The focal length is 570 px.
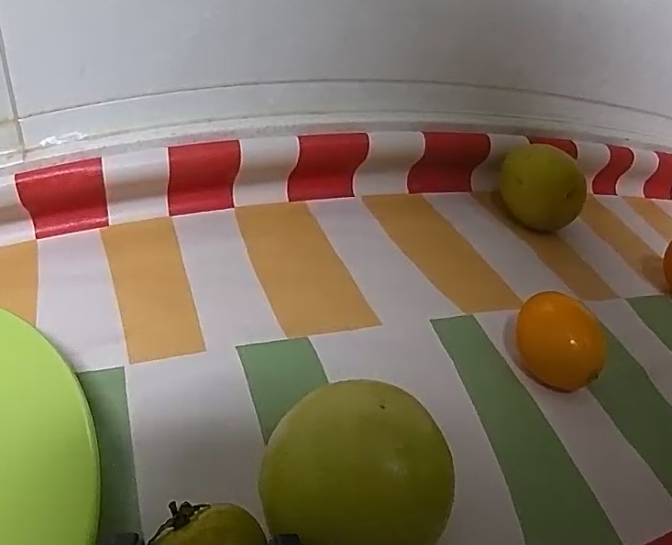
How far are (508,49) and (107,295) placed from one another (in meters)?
0.274

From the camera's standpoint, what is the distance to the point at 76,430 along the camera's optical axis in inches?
5.37

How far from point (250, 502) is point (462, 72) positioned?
277 mm

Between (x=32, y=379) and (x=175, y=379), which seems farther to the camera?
(x=175, y=379)

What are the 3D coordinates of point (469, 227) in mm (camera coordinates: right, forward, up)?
(73, 300, 26)

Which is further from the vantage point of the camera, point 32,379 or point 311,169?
point 311,169

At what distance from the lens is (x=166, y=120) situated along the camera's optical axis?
276 mm

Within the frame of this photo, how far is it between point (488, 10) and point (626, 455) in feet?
0.828

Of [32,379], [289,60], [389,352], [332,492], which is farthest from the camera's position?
[289,60]

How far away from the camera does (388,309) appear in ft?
0.753

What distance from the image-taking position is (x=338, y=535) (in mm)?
110

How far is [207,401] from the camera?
0.578ft

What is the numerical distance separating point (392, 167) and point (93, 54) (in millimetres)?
165

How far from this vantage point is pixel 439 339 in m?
0.216

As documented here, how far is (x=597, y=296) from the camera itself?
26.1 centimetres

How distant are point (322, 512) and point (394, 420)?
0.027m

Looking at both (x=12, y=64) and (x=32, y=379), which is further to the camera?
(x=12, y=64)

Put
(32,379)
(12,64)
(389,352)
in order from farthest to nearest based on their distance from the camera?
(12,64)
(389,352)
(32,379)

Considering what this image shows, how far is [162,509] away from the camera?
0.140 m

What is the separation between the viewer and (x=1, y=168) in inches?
9.46

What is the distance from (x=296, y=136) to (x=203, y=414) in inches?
6.37

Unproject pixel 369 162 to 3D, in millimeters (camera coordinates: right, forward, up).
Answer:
(20, 303, 60)

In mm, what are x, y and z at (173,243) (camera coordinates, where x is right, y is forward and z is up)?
(-75, 259, 15)
